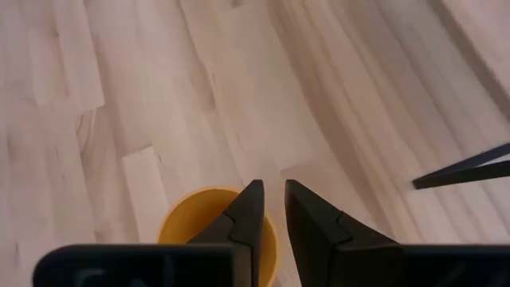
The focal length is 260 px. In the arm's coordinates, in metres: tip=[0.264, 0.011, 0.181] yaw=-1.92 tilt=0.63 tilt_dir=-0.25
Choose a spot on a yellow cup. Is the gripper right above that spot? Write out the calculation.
Yellow cup: pixel (202, 206)
Where the gripper would land: (274, 207)
Error right in the image: about -0.060 m
Error up in the image: about -0.003 m
Image right, in the arm's axes = (cos(yaw), sin(yaw)) = (cos(-1.92), sin(-1.92)) = (-0.342, -0.940)
Image up, in the arm's axes = (-sin(yaw), cos(yaw)) = (0.940, -0.342)
Move = error right * image right + error up * image up = -0.060 * (-0.342, -0.940) + (-0.003) * (0.940, -0.342) = (0.018, 0.057) m
New position = tip + move = (0.264, 0.011) + (0.018, 0.057) = (0.282, 0.068) m
Length of the move = sqrt(0.018^2 + 0.057^2) = 0.060 m
Lined up (within 0.02 m)? 0.060 >= 0.02, so no
